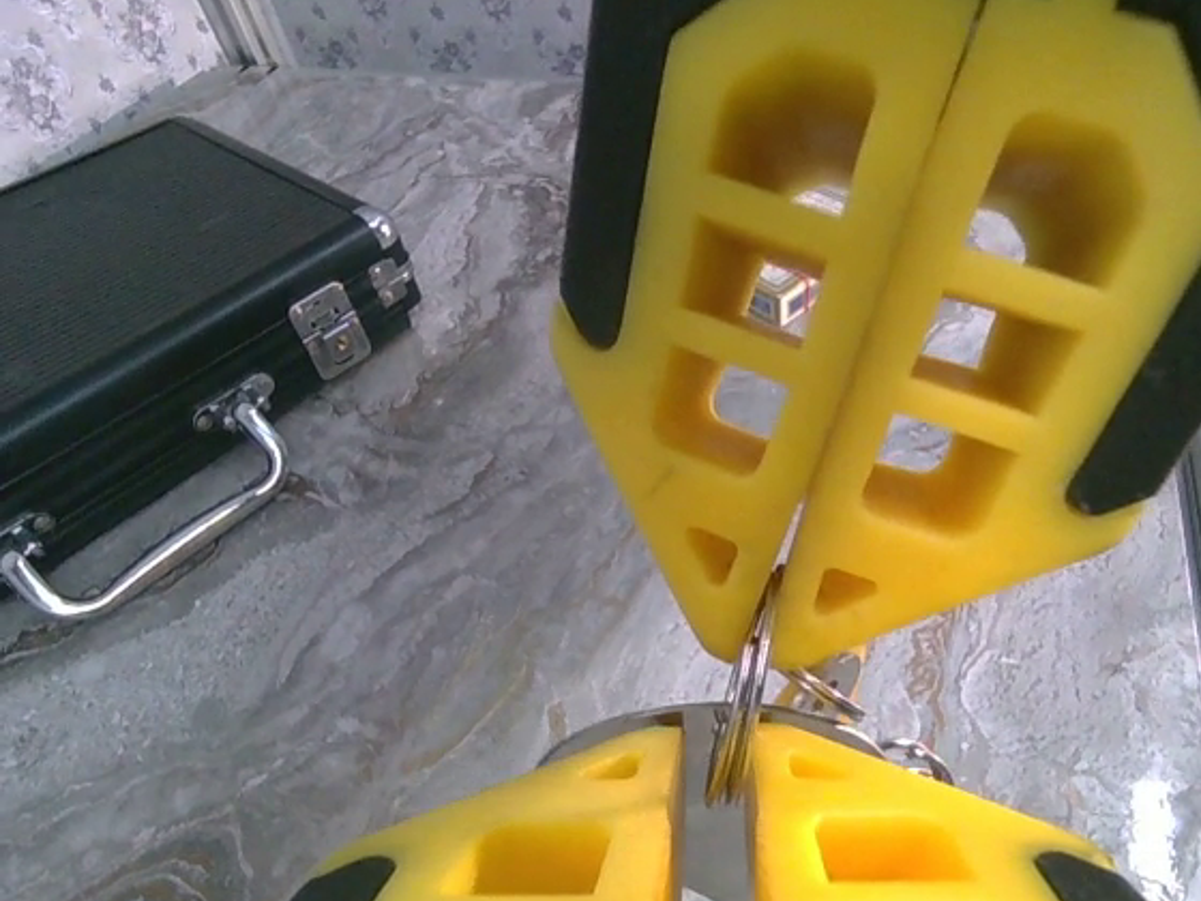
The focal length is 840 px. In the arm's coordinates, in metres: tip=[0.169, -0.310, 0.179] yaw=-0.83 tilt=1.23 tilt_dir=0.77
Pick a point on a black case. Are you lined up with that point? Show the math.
Black case: pixel (164, 252)
Spot straight below the gripper: below the image
Offset right in the image: about -0.246 m
Offset up in the image: about 0.282 m
Image right, in the arm's axes = (cos(yaw), sin(yaw)) = (cos(-0.83), sin(-0.83)) = (0.675, -0.738)
Image up, in the arm's axes = (-sin(yaw), cos(yaw)) = (0.738, 0.675)
Move = offset right * image right + offset up * image up = -0.246 * (0.675, -0.738) + 0.282 * (0.738, 0.675) = (0.042, 0.372) m
Target = tip + move = (0.169, -0.310) + (0.042, 0.372) = (0.211, 0.062) m
Distance to move = sqrt(0.042^2 + 0.372^2) = 0.374 m
Lined up (within 0.02 m)? 0.374 >= 0.02, so no
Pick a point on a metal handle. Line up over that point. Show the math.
Metal handle: pixel (241, 412)
Spot straight below the gripper: below the image
Offset right in the image: about -0.203 m
Offset up in the image: about 0.215 m
Image right, in the arm's axes = (cos(yaw), sin(yaw)) = (cos(-0.83), sin(-0.83)) = (0.675, -0.738)
Image up, in the arm's axes = (-sin(yaw), cos(yaw)) = (0.738, 0.675)
Move = offset right * image right + offset up * image up = -0.203 * (0.675, -0.738) + 0.215 * (0.738, 0.675) = (0.022, 0.295) m
Target = tip + move = (0.169, -0.310) + (0.022, 0.295) = (0.191, -0.015) m
Distance to move = sqrt(0.022^2 + 0.295^2) = 0.296 m
Already lined up (within 0.02 m)? 0.296 >= 0.02, so no
